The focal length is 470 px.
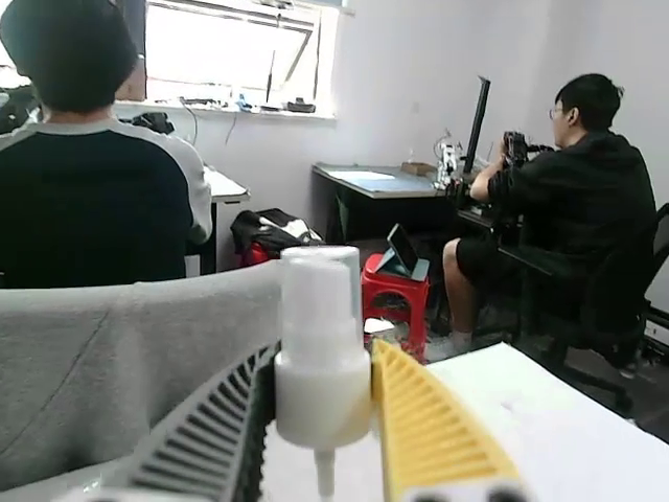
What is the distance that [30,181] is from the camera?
0.713 m

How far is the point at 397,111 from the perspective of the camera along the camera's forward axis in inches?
105.99

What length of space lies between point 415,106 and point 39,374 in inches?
101.10

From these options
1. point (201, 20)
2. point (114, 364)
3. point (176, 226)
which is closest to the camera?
point (114, 364)

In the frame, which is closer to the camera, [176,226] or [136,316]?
[136,316]

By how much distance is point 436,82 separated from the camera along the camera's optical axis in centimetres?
272.9

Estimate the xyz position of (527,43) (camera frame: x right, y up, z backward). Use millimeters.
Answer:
(1163, 1280, -2879)

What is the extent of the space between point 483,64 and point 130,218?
8.504 feet

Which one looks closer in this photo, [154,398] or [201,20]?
[154,398]

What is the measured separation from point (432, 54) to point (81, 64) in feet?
7.632

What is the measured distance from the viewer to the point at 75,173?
0.736m

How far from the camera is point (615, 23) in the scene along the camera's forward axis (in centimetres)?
254.7

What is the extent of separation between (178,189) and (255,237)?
3.927 feet

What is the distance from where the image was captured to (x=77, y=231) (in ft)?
2.447

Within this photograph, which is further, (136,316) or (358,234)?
(358,234)

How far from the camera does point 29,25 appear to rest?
66.4cm

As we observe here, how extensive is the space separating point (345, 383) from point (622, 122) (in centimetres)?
300.8

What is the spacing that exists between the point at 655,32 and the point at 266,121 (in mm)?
2026

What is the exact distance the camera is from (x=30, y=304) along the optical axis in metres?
0.456

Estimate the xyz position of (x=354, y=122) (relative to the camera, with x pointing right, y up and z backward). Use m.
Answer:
(0.106, 0.729, -2.619)

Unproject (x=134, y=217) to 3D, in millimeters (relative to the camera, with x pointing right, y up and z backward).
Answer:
(-334, 62, -786)

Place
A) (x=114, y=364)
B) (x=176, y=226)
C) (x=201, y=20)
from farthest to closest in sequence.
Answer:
(x=201, y=20), (x=176, y=226), (x=114, y=364)

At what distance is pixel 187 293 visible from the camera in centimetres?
51.6
